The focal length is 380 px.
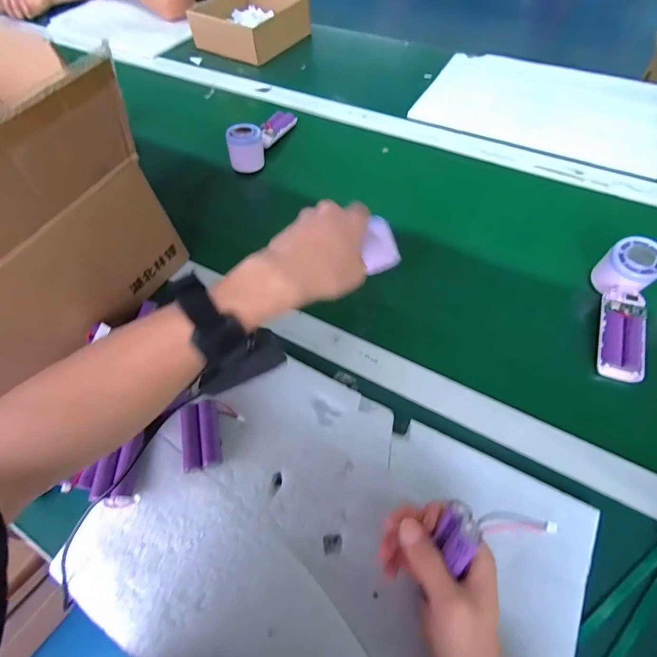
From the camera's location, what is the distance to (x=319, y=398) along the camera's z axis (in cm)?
40.4

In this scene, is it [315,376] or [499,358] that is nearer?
[315,376]

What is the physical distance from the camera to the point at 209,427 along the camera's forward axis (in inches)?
15.07

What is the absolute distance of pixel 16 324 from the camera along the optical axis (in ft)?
1.172

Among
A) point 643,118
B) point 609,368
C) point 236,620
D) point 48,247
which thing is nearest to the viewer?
point 236,620

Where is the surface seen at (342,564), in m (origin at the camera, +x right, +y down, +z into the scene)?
(0.013, 0.205, 0.330)

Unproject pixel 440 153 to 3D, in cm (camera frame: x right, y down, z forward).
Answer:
(17.7, -27.6, 59.9)

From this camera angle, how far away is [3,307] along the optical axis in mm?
341

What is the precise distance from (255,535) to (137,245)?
340mm

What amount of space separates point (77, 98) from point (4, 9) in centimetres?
117.5

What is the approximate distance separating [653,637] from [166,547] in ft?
1.325

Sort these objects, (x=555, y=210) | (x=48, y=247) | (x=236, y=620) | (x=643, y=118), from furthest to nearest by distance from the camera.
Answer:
1. (x=643, y=118)
2. (x=555, y=210)
3. (x=48, y=247)
4. (x=236, y=620)

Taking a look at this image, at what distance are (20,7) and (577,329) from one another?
1.516 m

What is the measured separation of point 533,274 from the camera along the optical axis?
0.543m

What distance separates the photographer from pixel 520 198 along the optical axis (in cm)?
56.0

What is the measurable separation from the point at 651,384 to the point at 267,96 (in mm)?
932

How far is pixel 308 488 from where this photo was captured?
1.188 feet

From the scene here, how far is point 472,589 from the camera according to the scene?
0.253m

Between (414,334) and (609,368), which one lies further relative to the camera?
(414,334)

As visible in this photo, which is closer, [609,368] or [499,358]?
[609,368]

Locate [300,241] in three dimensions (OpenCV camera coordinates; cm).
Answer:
(-2.2, -6.7, 29.4)

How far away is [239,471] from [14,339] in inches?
9.82

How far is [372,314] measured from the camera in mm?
615
